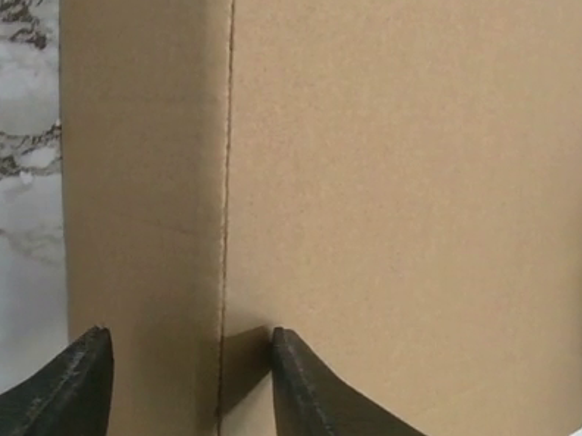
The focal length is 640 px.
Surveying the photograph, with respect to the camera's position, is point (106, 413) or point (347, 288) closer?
point (106, 413)

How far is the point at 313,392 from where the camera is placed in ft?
0.332

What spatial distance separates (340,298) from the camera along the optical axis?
0.163m

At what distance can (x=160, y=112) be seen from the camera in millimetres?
135

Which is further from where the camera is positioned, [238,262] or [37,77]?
[37,77]

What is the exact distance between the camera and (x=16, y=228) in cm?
16.3

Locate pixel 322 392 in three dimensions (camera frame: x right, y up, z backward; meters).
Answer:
(0.005, -0.028, -0.102)

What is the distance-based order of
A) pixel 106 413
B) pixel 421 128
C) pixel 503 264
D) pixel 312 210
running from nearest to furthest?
pixel 106 413, pixel 312 210, pixel 421 128, pixel 503 264

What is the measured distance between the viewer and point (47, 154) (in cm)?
16.6

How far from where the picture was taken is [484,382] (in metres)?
0.236

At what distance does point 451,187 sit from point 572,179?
0.092 meters

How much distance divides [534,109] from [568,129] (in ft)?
0.105

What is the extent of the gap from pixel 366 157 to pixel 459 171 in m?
0.046

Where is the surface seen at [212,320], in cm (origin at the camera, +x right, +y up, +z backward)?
(-1.7, -2.2, -13.3)

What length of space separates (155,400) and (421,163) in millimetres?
95

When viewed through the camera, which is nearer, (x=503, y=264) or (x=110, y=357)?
(x=110, y=357)

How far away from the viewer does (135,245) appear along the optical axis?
0.481ft

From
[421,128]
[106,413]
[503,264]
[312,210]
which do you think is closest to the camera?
[106,413]

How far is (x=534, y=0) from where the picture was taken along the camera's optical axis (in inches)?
8.28

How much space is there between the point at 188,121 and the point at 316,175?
0.034m

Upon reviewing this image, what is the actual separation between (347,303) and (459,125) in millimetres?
64

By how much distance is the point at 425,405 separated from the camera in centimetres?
20.7

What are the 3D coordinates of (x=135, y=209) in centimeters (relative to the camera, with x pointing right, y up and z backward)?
(-3.6, 0.2, -14.5)
